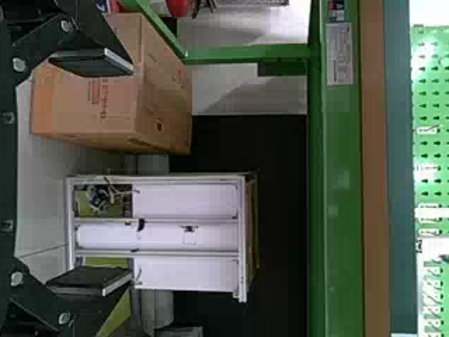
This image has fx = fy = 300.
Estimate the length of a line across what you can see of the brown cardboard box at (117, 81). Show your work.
Physical size ≈ 46.2 cm
Opposite edges: (35, 79), (191, 84)
Size in pixels = √((191 − 35)² + (84 − 79)²) = 156 px
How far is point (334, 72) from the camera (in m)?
0.48
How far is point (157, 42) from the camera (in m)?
0.85
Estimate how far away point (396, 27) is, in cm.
35.2
